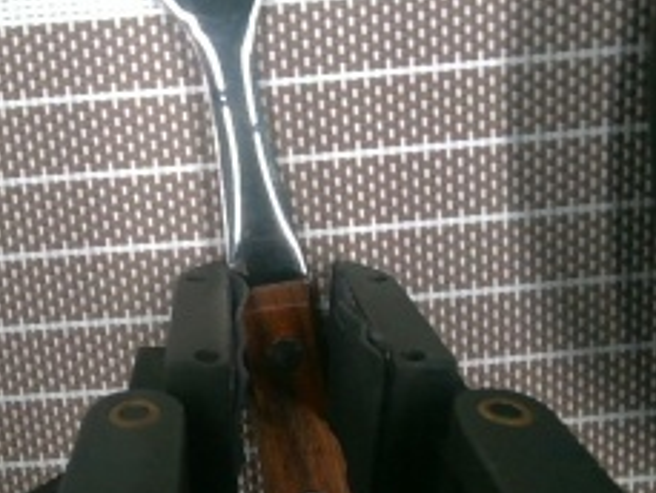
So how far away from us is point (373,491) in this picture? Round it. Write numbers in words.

eight centimetres

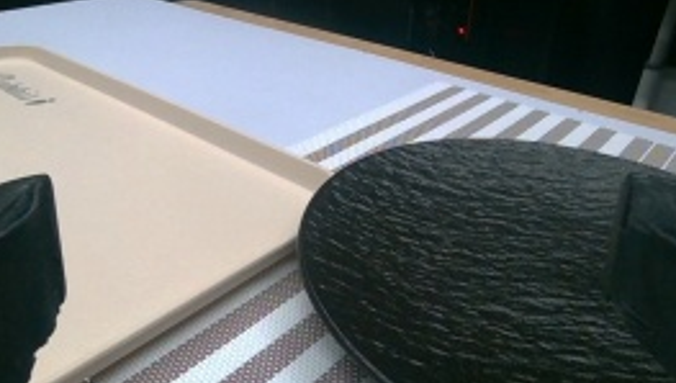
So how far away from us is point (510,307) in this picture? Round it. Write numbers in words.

twenty-two centimetres

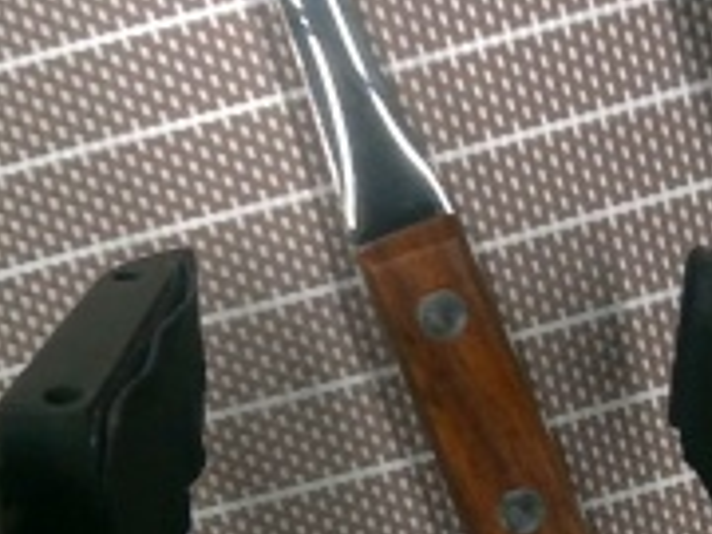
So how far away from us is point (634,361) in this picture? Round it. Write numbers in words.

twelve centimetres

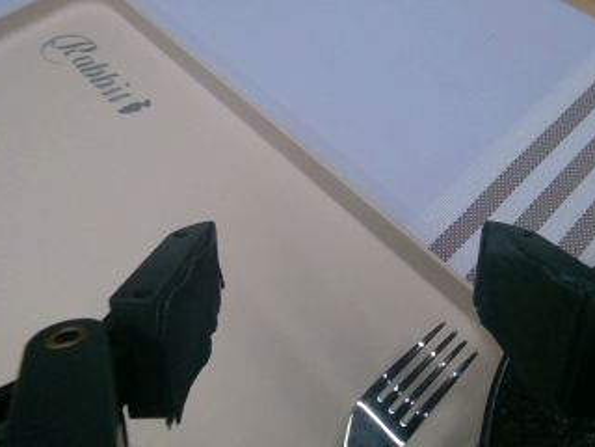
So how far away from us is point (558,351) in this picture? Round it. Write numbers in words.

seven centimetres

